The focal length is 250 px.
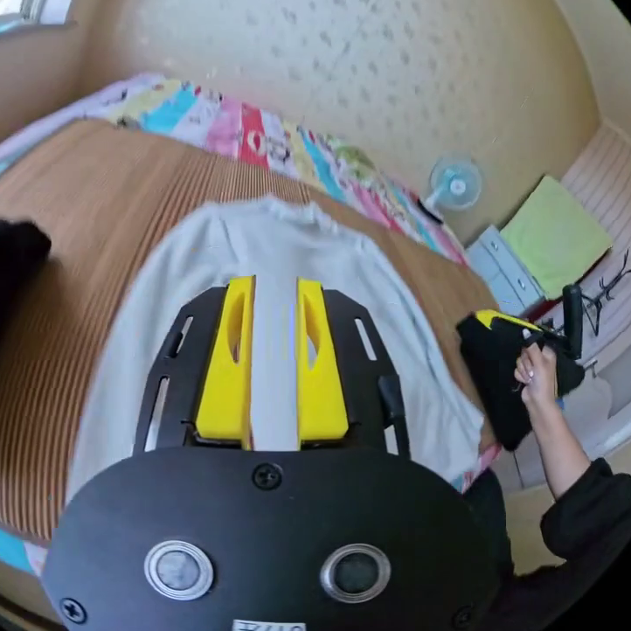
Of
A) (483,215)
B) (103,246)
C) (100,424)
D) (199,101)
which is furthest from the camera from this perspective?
(483,215)

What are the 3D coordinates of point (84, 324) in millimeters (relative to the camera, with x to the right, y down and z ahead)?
(-294, 22, 228)

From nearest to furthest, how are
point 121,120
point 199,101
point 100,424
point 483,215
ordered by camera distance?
point 100,424 → point 121,120 → point 199,101 → point 483,215

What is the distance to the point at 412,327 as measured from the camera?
614 millimetres

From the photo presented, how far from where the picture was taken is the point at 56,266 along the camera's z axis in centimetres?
22.4

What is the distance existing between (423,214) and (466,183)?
14.85 inches

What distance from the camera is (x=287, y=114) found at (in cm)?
111.3

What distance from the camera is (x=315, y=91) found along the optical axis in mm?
1024

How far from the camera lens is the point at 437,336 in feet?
2.32

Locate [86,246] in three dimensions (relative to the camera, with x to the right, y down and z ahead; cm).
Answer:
(-35.9, -10.0, 26.7)

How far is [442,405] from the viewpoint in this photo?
1.753 feet

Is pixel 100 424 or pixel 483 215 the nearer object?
pixel 100 424

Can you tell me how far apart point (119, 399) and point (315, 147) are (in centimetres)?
133.9

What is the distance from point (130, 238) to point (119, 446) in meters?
0.32

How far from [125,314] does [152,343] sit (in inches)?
2.26

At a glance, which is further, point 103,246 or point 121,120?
point 121,120

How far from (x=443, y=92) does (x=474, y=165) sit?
526 mm

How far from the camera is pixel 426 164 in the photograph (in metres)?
1.52

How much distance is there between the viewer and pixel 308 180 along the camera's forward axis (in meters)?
0.81

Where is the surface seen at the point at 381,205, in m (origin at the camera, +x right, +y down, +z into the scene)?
(0.335, -0.520, 1.110)

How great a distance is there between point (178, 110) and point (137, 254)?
806mm

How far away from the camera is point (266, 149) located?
0.79 m
